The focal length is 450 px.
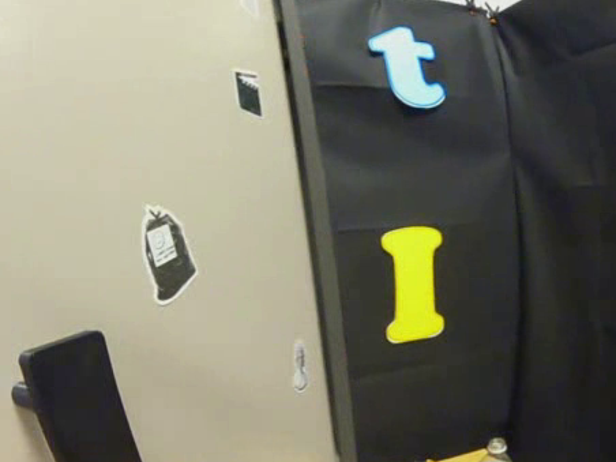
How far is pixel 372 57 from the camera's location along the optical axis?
97.8cm

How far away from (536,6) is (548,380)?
1045 millimetres

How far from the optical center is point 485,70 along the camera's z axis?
100.2 cm

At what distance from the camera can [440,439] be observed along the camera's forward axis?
3.223ft

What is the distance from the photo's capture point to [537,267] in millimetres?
958

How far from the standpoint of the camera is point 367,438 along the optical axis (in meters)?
0.962

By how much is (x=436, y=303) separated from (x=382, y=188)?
324 mm

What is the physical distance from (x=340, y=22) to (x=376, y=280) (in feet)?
2.322

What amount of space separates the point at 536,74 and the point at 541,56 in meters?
0.054

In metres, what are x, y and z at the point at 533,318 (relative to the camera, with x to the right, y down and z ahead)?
(0.551, 0.228, 0.970)

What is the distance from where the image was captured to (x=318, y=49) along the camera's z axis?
0.964m

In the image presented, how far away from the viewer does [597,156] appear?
2.553 feet

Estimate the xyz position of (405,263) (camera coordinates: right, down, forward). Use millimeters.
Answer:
(217, 80, 977)

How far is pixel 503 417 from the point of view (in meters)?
0.996

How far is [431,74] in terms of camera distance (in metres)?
0.992

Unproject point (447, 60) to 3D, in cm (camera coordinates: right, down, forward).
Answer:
(34.0, -49.1, 99.7)

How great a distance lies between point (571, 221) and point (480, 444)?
2.289 feet

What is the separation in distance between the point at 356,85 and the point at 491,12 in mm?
481
